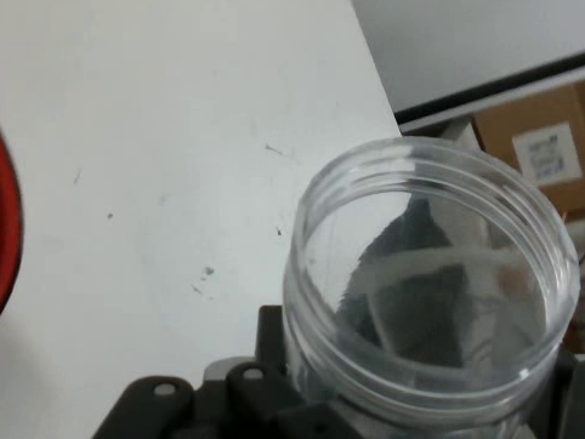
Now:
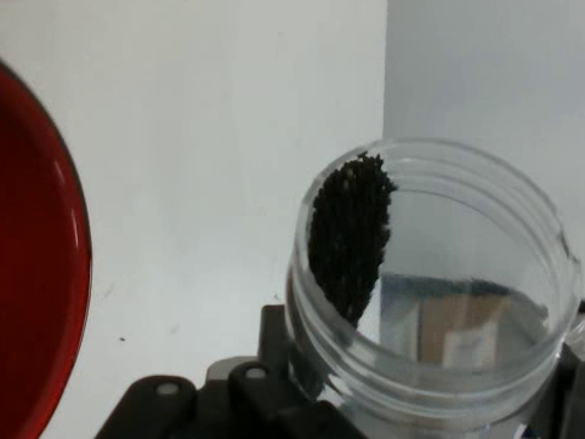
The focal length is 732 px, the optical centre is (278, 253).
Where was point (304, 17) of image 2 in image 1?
out of view
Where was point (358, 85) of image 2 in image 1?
out of view
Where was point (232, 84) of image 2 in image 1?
out of view
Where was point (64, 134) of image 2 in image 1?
out of view
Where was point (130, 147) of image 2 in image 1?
[45, 42]
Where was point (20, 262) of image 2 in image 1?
out of view
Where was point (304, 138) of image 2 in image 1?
out of view
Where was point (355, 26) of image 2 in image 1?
out of view
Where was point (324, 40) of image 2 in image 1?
out of view
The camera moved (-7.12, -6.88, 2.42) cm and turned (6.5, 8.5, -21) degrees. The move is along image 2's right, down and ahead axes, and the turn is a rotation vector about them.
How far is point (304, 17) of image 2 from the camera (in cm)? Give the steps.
Match in image 1: out of view, so can't triangulate
Depth ≈ 57.0 cm
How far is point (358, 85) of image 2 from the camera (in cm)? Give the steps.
Match in image 1: out of view, so can't triangulate
Depth ≈ 69.5 cm
